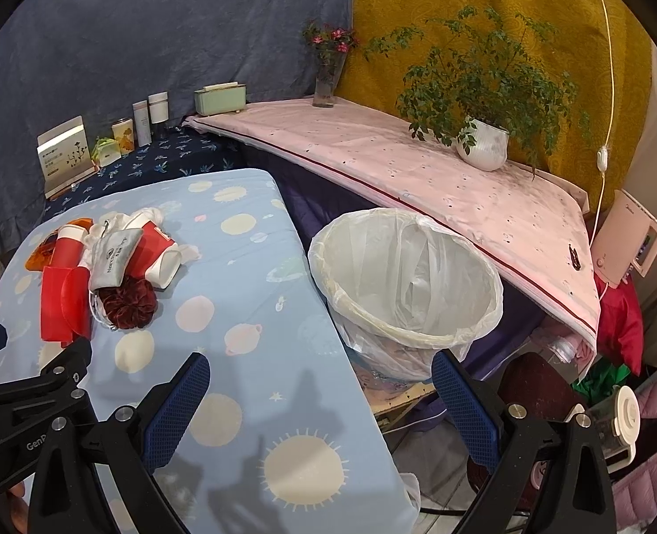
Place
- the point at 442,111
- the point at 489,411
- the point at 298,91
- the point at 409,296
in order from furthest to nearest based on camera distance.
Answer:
1. the point at 298,91
2. the point at 442,111
3. the point at 409,296
4. the point at 489,411

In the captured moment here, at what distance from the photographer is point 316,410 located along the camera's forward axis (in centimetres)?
20.9

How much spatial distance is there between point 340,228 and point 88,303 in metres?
0.36

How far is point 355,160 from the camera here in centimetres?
51.7

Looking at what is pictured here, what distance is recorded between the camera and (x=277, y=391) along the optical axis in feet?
0.72

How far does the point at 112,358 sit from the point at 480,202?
63.3cm

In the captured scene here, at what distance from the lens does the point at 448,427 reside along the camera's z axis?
84.9 centimetres

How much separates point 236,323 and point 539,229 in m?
0.58

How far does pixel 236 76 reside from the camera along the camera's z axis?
3.076 ft

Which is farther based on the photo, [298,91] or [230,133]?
[298,91]

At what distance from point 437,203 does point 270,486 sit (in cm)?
45.6

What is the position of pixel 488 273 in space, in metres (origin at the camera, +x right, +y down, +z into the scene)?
(0.224, 0.006, 0.336)

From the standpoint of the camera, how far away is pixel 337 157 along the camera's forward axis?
52.8cm

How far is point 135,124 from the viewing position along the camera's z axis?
762 millimetres

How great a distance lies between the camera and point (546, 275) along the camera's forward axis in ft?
1.05

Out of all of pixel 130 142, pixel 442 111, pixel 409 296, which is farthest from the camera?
pixel 130 142

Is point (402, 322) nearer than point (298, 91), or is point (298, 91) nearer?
point (402, 322)

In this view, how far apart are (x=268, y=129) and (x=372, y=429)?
70.9 cm

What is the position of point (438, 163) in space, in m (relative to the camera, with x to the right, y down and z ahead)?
(0.279, -0.264, 0.620)

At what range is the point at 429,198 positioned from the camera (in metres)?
0.44

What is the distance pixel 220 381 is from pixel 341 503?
0.490ft

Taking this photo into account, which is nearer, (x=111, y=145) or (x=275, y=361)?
(x=275, y=361)

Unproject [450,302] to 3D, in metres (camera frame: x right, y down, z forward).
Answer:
(0.204, 0.058, 0.425)
